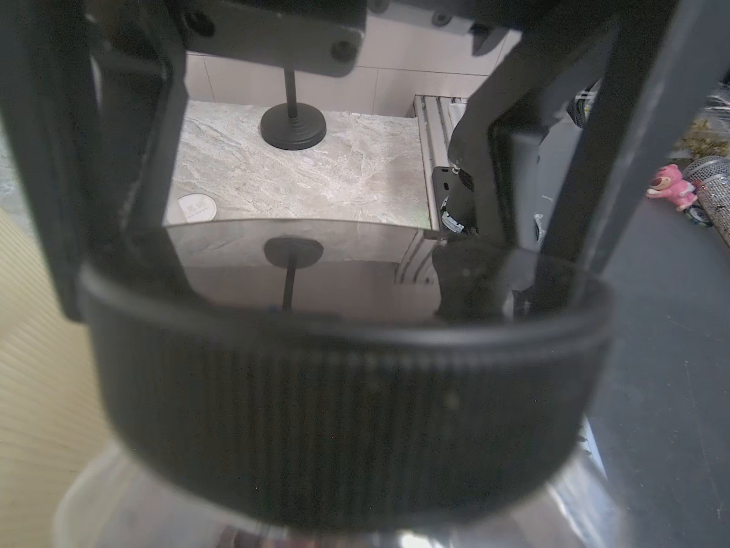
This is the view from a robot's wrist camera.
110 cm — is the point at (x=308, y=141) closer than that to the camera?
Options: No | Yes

Yes

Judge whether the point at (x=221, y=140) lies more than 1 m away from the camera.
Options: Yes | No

No

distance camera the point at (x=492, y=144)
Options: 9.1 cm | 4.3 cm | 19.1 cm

9.1 cm

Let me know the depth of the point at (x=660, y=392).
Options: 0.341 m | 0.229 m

0.341 m

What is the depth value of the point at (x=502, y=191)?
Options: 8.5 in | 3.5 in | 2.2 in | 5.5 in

3.5 in

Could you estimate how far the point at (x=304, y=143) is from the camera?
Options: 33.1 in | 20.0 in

20.0 in

